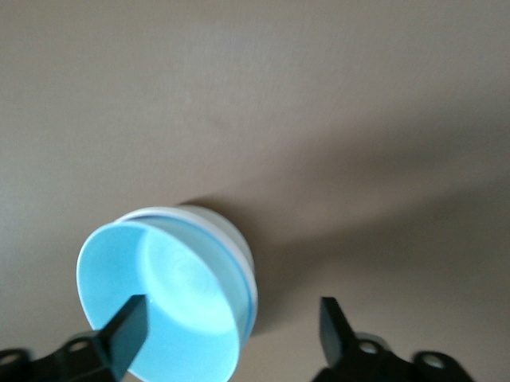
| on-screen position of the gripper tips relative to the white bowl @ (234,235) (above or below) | below |
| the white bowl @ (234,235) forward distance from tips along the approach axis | 65 millimeters |
